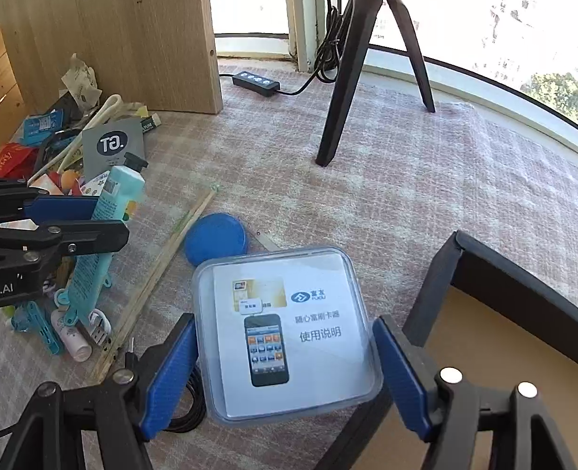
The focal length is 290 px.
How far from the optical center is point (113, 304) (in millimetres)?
209

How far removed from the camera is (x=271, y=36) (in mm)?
351

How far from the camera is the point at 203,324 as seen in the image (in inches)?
4.16

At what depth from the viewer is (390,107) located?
0.294 meters

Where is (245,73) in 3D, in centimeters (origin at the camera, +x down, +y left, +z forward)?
(-20.7, 5.5, 32.9)

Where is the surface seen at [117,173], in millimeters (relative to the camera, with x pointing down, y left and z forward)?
(-36, 100, 146)

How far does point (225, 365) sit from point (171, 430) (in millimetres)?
118

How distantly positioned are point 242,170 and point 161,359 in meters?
0.206

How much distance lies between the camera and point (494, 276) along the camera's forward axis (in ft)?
0.517

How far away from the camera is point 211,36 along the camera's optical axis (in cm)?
24.2

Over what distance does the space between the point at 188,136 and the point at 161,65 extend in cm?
9.7

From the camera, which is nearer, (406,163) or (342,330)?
(342,330)

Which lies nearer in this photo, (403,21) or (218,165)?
(403,21)

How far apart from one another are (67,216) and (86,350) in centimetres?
11.5

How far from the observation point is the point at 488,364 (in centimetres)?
16.2

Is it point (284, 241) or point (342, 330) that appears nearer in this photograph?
point (342, 330)

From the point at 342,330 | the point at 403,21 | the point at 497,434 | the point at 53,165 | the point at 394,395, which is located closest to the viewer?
the point at 497,434

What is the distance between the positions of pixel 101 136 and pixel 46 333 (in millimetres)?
216

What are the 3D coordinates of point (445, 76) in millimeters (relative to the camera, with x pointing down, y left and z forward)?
(-206, -202, 297)

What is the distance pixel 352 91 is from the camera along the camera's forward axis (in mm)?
214

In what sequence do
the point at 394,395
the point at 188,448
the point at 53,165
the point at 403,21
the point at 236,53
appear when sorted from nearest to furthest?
the point at 394,395
the point at 188,448
the point at 403,21
the point at 53,165
the point at 236,53

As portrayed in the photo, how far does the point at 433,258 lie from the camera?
19.8 centimetres

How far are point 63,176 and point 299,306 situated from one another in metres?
0.325
